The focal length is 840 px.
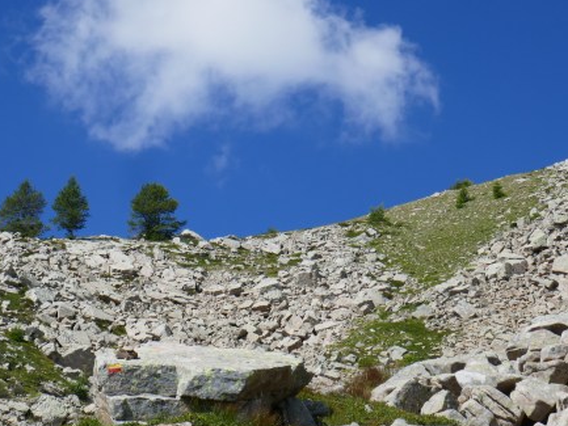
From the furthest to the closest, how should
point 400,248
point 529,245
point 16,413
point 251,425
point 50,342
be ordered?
point 400,248
point 529,245
point 50,342
point 16,413
point 251,425

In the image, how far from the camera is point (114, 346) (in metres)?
43.0

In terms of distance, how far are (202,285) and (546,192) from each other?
2733 centimetres

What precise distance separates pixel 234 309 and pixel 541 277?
687 inches

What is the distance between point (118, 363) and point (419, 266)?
32.7 metres

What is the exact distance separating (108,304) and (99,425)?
26774 millimetres

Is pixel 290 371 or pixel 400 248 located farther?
pixel 400 248

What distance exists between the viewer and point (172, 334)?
148 feet

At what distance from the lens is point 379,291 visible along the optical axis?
50.5 meters

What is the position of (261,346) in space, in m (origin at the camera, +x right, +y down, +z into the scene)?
(-1.21, 7.06, 44.67)

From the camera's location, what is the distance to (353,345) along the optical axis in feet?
140

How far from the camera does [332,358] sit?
4048 cm

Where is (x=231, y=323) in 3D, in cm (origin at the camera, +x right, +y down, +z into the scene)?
(-304, 634, 4845)

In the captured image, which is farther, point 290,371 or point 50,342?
point 50,342

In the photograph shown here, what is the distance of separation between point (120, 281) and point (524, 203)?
3009 centimetres

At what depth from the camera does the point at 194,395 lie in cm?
2475

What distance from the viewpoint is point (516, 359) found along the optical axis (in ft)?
105

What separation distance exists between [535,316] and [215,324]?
17249 millimetres

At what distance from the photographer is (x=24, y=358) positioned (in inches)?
1458

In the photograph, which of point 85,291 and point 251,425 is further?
point 85,291

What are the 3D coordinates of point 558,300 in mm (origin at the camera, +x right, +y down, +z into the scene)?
(13078, 4204, 42151)

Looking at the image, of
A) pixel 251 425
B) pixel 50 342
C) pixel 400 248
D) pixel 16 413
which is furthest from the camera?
pixel 400 248

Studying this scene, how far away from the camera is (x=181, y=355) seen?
26.7 metres
